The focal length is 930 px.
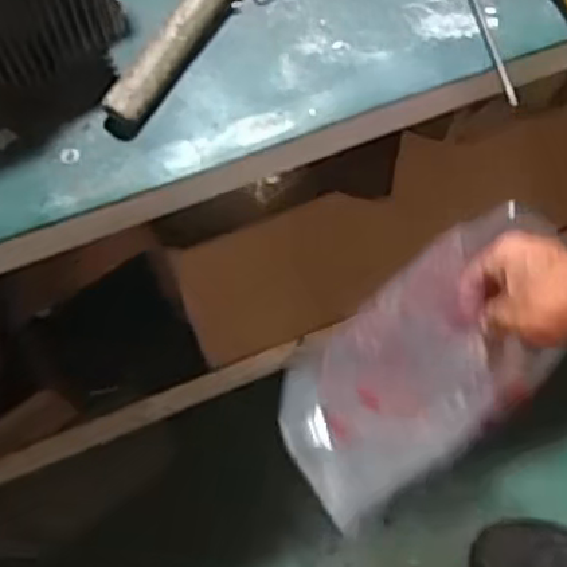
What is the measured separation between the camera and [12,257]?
65.6cm

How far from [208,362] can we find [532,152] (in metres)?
0.491

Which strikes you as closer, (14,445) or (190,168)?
(190,168)

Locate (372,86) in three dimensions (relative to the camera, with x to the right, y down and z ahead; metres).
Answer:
(0.065, -0.143, 0.663)

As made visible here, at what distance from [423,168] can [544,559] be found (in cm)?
49.7

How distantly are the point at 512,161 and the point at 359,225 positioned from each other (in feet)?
0.704

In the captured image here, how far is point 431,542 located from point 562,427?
0.226 metres

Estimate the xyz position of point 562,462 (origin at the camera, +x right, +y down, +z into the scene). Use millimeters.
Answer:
(369, 234, 1251)

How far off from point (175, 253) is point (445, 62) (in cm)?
51.0

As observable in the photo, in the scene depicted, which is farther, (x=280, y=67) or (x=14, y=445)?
(x=14, y=445)

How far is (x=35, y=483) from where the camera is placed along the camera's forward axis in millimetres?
1266

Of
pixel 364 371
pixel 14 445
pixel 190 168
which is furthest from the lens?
pixel 14 445

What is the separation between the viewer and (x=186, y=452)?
127.7 cm

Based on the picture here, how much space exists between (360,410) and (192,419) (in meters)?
0.538

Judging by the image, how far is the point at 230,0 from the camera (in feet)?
2.232

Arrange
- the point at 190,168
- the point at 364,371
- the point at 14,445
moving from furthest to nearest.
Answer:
the point at 14,445
the point at 364,371
the point at 190,168

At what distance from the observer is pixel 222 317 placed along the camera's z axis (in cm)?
117.4

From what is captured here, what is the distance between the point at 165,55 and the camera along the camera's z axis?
64.8 centimetres

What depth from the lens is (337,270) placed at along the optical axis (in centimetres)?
118.2

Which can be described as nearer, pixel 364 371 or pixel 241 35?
pixel 241 35

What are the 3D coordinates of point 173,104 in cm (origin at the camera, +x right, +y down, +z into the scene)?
(-7.9, -13.0, 66.5)

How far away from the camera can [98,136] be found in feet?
2.148

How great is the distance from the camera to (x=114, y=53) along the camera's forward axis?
67.6 centimetres
